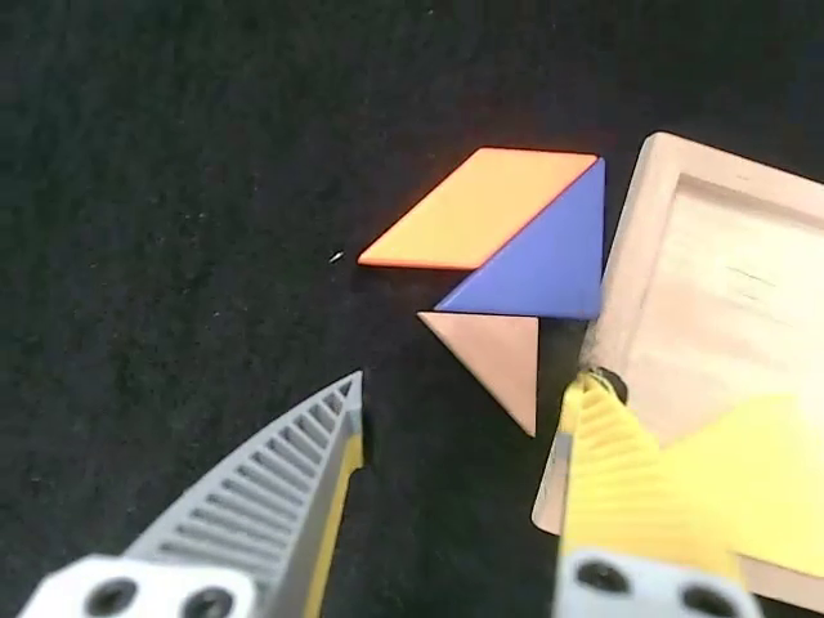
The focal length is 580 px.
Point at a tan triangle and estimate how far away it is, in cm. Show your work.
Location: (498, 350)
Endpoints: (473, 376), (536, 319)
Span in the image = sqrt((536 - 473)^2 + (376 - 319)^2) = 85 px
Real span: about 2.3 cm
Distance from the camera = focal length * real span / span in the image = 580 * 2.3 / 85 = 15.7 cm
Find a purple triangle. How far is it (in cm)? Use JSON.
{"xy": [549, 265], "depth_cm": 16.2}
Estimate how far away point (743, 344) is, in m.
0.17
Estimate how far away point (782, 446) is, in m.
0.17
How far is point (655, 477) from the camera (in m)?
0.10
